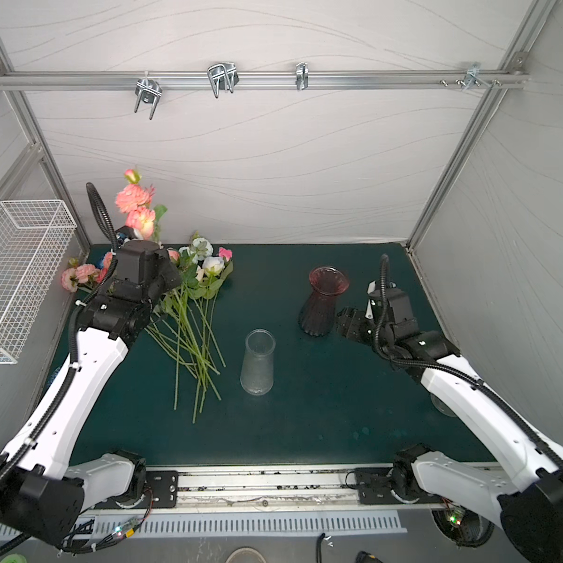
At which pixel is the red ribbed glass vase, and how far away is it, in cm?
(318, 321), 95.0 cm
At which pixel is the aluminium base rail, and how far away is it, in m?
(234, 487), 0.764 m
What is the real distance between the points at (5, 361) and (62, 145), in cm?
65.5
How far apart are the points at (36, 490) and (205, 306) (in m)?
0.720
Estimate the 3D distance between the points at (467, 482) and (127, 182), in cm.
82.2
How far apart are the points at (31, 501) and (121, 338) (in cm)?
20.1
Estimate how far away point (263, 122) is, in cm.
92.2
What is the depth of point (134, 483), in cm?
65.7
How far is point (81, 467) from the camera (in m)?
0.532
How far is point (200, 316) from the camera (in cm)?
102.9
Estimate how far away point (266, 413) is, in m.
0.873
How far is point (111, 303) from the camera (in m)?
0.514
